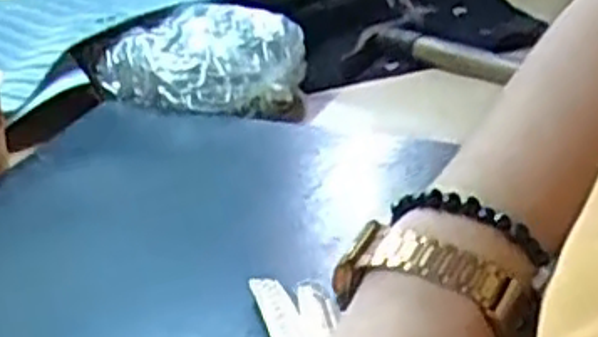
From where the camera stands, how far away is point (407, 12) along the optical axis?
92.3 cm

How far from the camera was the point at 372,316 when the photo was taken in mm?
324

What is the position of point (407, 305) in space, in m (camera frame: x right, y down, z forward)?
(0.037, 0.046, 0.317)

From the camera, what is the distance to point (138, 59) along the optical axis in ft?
2.48

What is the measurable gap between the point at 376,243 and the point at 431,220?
0.02 metres

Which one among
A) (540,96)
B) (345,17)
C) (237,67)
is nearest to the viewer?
(540,96)

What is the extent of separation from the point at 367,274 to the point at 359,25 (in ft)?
1.75

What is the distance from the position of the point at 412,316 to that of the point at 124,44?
1.665 ft

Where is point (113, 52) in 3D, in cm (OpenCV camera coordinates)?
(-15.3, -9.5, 76.3)

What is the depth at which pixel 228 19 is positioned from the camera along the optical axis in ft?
2.53

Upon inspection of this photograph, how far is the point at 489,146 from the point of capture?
37.5cm

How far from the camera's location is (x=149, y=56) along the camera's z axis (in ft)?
2.45

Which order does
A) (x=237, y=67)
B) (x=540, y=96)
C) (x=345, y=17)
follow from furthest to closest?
(x=345, y=17), (x=237, y=67), (x=540, y=96)

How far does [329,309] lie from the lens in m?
0.47

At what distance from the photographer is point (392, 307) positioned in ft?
1.05

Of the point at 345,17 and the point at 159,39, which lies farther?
the point at 345,17

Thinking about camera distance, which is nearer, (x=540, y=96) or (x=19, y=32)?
(x=540, y=96)

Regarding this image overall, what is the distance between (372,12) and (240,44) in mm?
185

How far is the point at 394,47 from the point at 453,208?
51.0cm

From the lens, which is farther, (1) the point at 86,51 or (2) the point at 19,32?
(2) the point at 19,32

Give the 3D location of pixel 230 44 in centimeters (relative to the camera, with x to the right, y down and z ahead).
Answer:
(-5.5, -9.8, 74.3)

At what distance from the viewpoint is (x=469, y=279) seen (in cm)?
32.0

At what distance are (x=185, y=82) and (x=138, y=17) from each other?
0.10 metres
